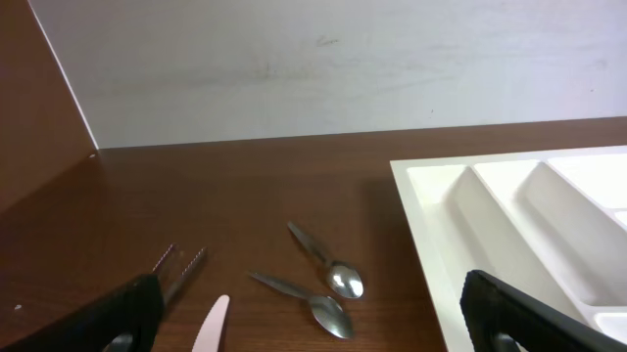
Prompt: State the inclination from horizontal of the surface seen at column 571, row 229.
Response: About 77°

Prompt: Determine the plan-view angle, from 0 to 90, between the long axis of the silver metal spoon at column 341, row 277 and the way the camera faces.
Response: About 28°

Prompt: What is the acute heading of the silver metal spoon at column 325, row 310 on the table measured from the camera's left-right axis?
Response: About 39°

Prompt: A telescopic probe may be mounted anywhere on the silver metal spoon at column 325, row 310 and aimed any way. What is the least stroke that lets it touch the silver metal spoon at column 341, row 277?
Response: About 1.2 cm

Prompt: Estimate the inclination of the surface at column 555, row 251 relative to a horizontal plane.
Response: About 2°

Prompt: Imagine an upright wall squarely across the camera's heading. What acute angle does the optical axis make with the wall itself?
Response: About 60°

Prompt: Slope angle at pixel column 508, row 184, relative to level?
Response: About 84°

